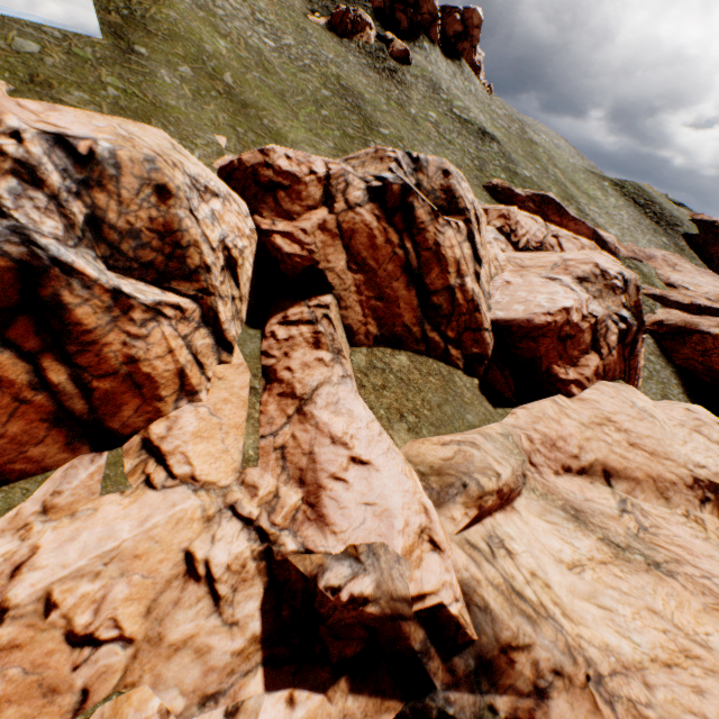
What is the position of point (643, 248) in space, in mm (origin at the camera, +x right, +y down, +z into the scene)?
(39700, -15487, 50312)

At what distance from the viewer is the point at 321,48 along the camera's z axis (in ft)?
141

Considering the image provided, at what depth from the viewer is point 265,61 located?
33.3m

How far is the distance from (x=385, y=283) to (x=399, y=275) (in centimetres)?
86

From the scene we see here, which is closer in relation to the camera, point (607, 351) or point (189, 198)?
point (189, 198)

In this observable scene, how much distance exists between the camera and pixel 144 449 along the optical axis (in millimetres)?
11336

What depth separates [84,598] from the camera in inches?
324

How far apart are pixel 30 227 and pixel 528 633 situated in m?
17.1

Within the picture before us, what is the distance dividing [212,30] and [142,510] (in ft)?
125

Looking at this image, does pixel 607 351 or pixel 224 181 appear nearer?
pixel 224 181

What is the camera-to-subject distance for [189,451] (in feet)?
38.1

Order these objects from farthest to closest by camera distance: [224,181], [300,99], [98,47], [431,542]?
1. [300,99]
2. [98,47]
3. [224,181]
4. [431,542]

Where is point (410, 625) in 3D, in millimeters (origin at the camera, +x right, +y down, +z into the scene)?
(1356, 7050, 9539)

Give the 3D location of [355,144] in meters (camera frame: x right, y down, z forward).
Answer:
(-0.35, -19.21, 32.09)

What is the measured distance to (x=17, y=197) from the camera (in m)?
8.87

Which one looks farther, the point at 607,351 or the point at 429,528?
the point at 607,351

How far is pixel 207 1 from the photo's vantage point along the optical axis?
108 ft

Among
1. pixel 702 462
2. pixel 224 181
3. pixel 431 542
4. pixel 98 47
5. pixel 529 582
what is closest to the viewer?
pixel 431 542

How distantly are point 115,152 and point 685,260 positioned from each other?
238 feet

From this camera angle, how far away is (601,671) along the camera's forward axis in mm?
10289

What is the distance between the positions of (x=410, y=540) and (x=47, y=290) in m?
11.9

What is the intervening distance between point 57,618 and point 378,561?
7.41m

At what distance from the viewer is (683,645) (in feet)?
36.6
